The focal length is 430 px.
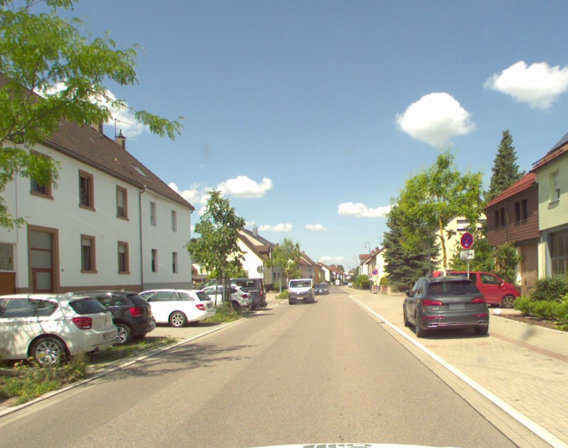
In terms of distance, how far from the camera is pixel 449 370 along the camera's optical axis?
687 cm

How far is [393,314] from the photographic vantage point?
61.3ft

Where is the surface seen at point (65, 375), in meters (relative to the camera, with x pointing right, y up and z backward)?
(-3.64, -2.55, -7.44)

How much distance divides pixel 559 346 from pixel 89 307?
412 inches

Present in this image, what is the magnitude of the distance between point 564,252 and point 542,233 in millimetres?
2046

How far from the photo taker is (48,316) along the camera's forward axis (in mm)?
8946

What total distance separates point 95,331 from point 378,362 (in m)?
5.77

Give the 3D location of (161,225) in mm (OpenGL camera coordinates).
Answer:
(-8137, -268, -30581)

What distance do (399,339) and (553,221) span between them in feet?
42.3

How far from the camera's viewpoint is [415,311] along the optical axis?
11623mm

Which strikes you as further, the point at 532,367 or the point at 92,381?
the point at 92,381

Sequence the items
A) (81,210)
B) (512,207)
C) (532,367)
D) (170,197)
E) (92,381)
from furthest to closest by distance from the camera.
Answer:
1. (170,197)
2. (512,207)
3. (81,210)
4. (92,381)
5. (532,367)

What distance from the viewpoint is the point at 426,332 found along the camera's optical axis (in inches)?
429

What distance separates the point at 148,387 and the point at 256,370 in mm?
1784

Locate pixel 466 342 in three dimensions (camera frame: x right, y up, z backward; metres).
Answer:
(4.35, -2.77, -9.51)

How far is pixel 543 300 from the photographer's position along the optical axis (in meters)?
14.4

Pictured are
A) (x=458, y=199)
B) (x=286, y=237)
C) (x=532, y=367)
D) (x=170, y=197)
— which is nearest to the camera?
(x=532, y=367)

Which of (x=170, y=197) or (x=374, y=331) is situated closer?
(x=374, y=331)

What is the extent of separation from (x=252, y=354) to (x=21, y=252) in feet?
41.8

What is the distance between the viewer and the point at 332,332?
12.9 m

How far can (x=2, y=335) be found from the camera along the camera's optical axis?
344 inches

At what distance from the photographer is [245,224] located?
818 inches

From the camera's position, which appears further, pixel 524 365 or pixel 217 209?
pixel 217 209
